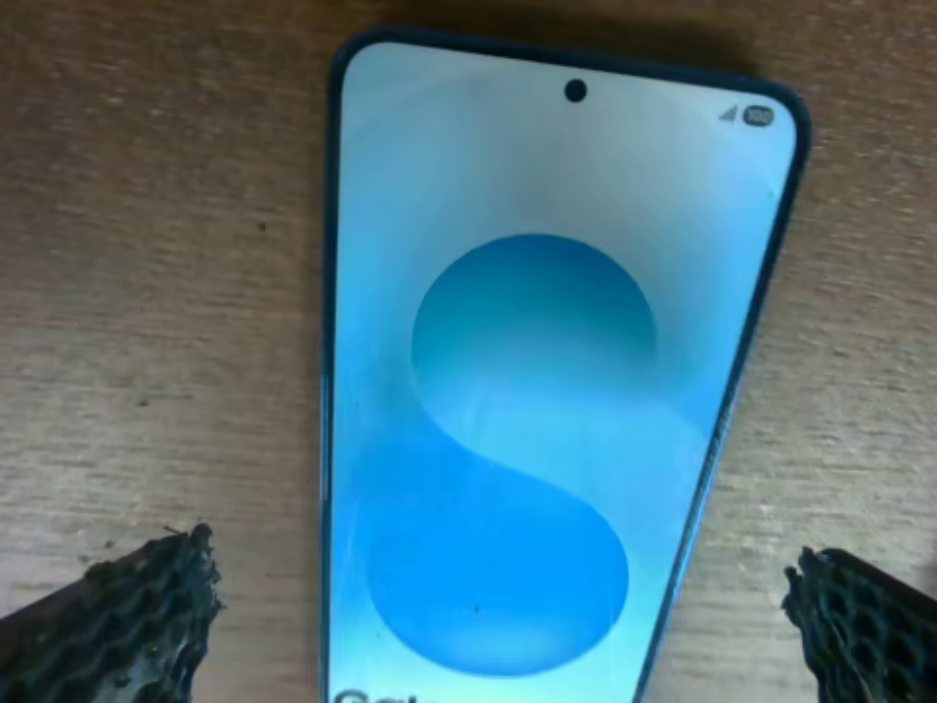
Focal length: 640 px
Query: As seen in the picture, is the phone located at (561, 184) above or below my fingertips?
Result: above
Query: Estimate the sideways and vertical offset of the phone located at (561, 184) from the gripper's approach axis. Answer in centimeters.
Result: right 0.8 centimeters, up 5.1 centimeters
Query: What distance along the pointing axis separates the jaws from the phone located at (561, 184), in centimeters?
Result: 3.4 centimeters
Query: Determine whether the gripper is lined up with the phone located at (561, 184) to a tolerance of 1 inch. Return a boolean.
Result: false
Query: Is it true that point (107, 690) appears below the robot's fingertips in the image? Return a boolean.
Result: true
